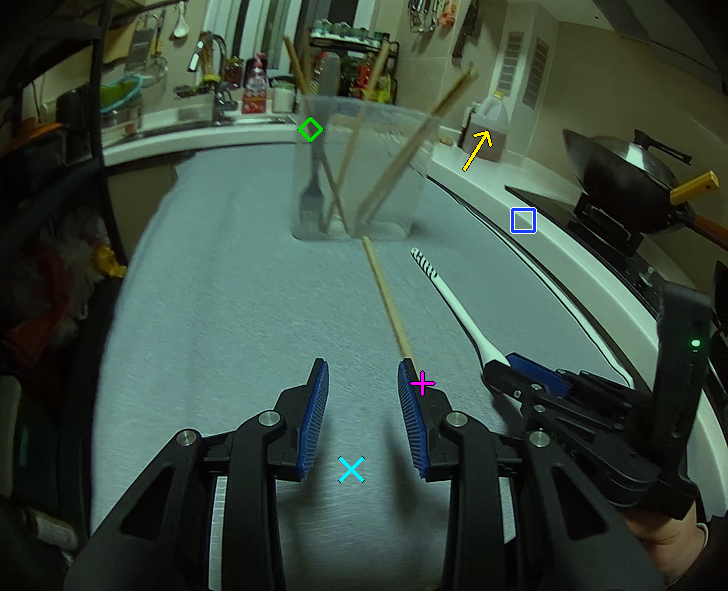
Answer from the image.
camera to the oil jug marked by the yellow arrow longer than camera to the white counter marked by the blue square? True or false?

true

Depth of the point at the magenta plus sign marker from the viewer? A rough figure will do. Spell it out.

eighteen centimetres

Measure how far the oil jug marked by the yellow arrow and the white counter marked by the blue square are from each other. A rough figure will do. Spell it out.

fifty-seven centimetres

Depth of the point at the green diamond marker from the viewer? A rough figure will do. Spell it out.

twenty-two centimetres

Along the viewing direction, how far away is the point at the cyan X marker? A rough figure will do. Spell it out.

thirteen centimetres

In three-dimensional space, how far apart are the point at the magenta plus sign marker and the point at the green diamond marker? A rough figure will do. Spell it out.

twenty-three centimetres

